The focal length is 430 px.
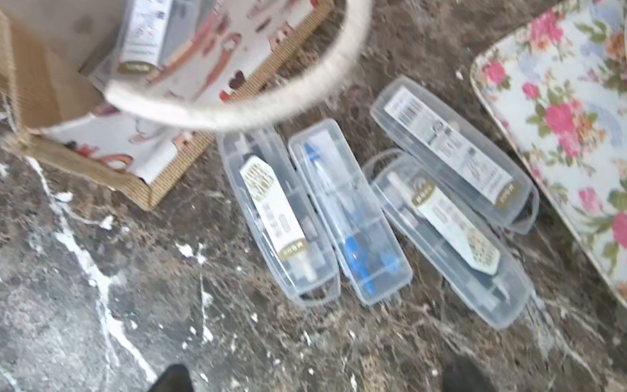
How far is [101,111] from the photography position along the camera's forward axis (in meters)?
0.194

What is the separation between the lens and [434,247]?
0.313 m

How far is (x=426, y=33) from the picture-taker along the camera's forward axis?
355 mm

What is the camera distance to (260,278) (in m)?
0.325

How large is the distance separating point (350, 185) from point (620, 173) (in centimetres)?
21.3

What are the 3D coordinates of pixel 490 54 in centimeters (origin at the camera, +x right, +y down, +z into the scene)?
(14.2, -10.7, 33.6)

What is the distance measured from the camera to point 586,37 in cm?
35.1

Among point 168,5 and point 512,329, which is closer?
point 168,5

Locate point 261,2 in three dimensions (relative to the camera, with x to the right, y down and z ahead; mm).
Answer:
(-34, -118, 267)

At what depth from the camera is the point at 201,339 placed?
0.318 m

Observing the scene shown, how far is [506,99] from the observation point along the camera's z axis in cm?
34.3

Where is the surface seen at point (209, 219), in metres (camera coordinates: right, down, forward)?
(-0.078, 0.015, 0.331)

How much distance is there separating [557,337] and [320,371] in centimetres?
17.0

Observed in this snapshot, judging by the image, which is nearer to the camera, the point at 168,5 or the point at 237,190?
the point at 168,5

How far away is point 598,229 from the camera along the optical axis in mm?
328

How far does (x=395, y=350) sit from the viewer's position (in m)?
0.318

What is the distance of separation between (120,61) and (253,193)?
0.395 feet

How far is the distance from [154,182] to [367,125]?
6.68 inches

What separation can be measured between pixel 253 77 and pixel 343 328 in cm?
19.1

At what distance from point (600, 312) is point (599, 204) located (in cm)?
7.4
